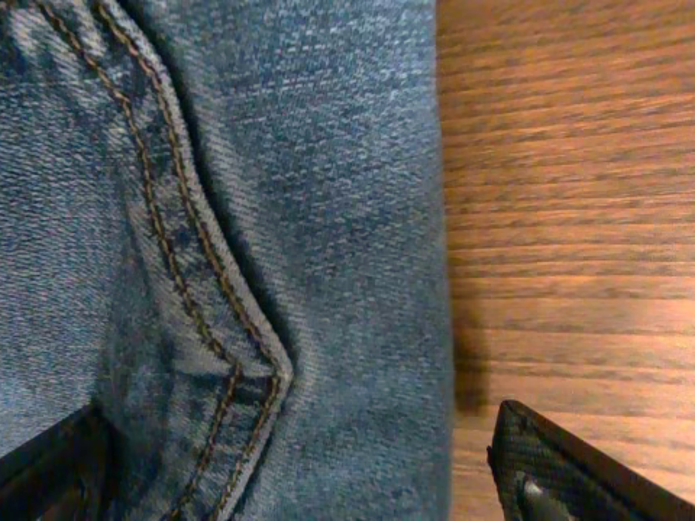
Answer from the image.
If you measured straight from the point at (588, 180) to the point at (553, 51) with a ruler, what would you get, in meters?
0.024 m.
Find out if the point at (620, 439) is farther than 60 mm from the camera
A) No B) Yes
B)
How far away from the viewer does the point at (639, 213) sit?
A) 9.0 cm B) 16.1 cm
A)
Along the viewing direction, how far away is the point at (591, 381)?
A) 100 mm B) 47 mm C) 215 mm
A)
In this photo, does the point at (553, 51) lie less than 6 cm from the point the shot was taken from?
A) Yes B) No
B)
